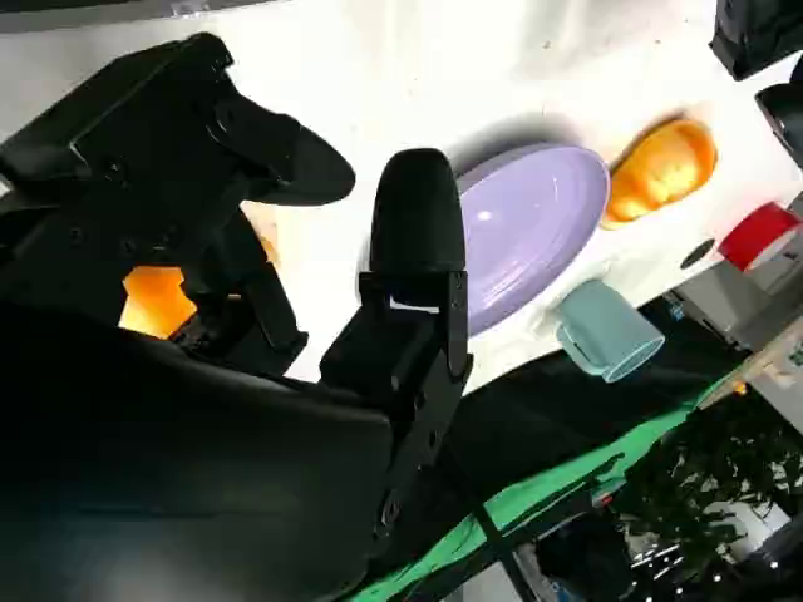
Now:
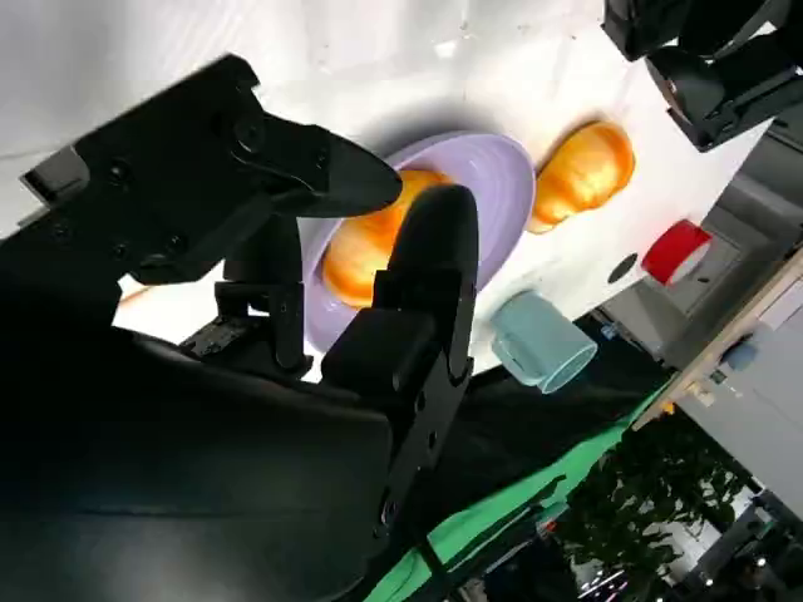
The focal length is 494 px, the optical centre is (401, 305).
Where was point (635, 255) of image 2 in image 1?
[712, 240]
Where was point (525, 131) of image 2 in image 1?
[600, 135]
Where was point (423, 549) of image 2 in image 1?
[479, 516]
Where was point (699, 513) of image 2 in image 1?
[767, 495]
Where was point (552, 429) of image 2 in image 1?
[613, 408]
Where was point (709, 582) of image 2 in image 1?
[774, 565]
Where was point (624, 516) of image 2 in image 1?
[684, 492]
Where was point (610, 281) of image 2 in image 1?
[683, 266]
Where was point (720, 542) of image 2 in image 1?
[789, 526]
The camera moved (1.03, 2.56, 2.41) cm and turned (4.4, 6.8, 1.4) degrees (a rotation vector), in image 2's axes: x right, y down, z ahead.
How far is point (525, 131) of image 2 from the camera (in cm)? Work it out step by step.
Same point in image 1: (600, 135)
Lens distortion: small
Corrected for the turn = (600, 135) rotated by (-4.4, -6.8, -1.4) degrees = (528, 178)
Disparity in y = 178 - 131 = 47 px
Pixels from centre = 178 - 305 = -127 px
Depth = (focal length * move down - pixels from centre * move ahead) / disparity = (494 * 2.56 - (-127) * 2.41) / 47 = (1264.64 - (-306.07)) / 47 = 1570.71 / 47 = 33.4 cm
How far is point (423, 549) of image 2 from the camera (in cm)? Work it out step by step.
Same point in image 1: (479, 516)
Lens distortion: small
Corrected for the turn = (479, 516) rotated by (-4.4, -6.8, -1.4) degrees = (427, 558)
Disparity in y = 558 - 549 = 9 px, too small to triangulate
Depth by eye ~ 81.6 cm
